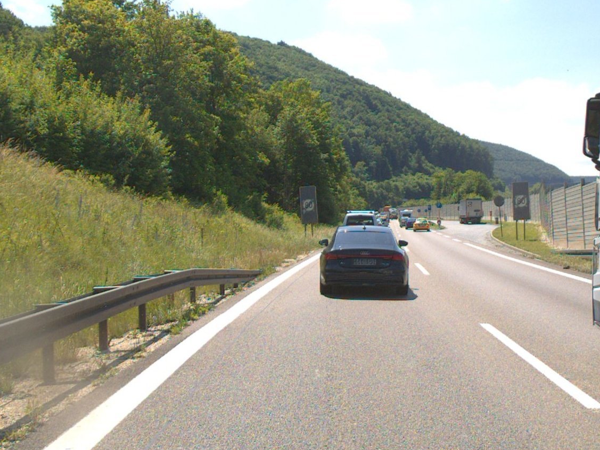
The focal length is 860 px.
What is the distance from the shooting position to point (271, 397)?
7641mm

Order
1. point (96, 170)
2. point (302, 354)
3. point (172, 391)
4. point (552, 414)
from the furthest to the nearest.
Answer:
point (96, 170), point (302, 354), point (172, 391), point (552, 414)

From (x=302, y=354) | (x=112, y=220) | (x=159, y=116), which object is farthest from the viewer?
(x=159, y=116)

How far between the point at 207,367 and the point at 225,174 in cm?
4914

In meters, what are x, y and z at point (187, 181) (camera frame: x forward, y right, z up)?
(51.38, -6.63, 2.48)

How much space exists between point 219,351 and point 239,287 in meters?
8.98

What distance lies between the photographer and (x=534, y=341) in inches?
437

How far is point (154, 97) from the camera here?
5245 centimetres

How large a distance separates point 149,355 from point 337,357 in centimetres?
216

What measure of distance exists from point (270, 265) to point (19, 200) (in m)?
8.00

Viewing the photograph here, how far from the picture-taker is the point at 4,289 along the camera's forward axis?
1426cm

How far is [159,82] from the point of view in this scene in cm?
5086

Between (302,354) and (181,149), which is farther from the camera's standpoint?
(181,149)

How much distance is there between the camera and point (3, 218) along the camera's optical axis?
18872 mm

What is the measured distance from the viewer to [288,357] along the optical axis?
969cm

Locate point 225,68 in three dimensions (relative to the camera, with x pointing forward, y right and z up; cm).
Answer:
(6144, -526, 1060)

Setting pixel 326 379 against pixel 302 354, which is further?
pixel 302 354

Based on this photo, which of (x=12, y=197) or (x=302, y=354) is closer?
(x=302, y=354)

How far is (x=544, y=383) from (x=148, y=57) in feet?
165

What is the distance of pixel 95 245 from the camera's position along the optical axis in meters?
22.3

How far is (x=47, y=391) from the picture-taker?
794 cm

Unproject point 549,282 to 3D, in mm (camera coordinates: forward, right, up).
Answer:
(21253, 6232, -1372)

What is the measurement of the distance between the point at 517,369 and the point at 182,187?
149 ft
